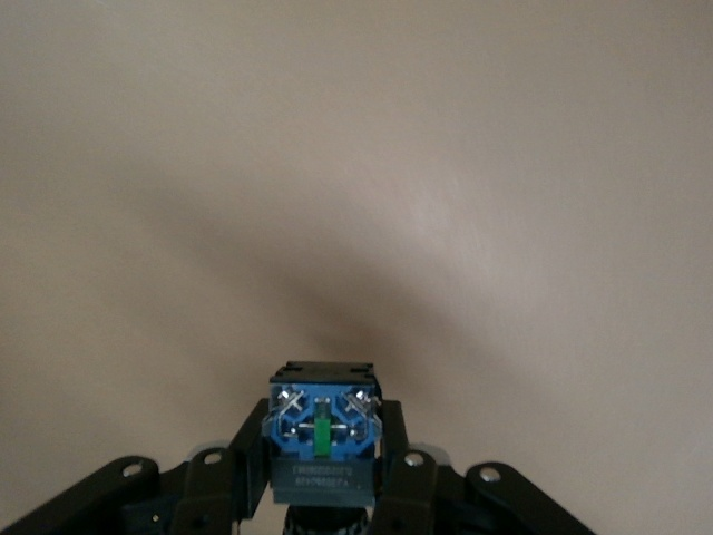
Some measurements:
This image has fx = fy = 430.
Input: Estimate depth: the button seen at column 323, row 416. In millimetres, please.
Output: ~134 mm
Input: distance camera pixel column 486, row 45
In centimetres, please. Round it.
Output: ~24 cm
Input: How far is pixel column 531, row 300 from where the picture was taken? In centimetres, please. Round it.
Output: ~25 cm
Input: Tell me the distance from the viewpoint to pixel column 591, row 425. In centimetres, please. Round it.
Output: ~25 cm
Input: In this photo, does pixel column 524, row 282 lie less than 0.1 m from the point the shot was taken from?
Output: no
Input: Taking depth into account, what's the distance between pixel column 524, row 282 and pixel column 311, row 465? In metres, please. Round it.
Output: ~0.17 m
